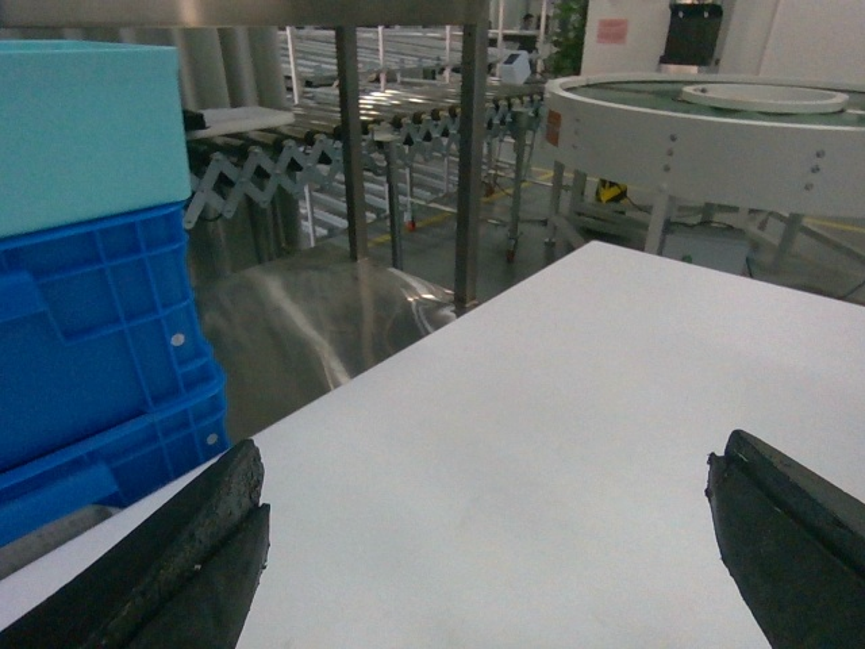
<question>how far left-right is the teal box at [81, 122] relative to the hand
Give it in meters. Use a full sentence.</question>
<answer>The left-right offset of the teal box at [81, 122] with respect to the end effector is 0.234m left.</answer>
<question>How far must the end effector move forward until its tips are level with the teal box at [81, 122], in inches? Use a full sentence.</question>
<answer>The remaining forward travel before the fingers are even with the teal box at [81, 122] is 11.2in.</answer>
